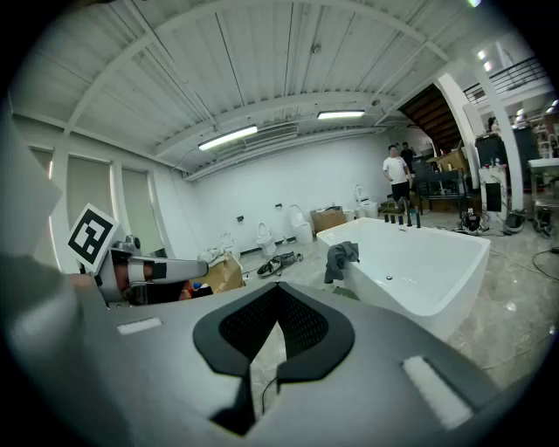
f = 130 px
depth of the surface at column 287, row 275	6.2 ft
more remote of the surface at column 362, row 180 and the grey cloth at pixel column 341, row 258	the surface at column 362, row 180
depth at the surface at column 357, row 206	11.4 ft
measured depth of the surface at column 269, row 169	11.3 ft
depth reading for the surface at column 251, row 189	11.4 ft
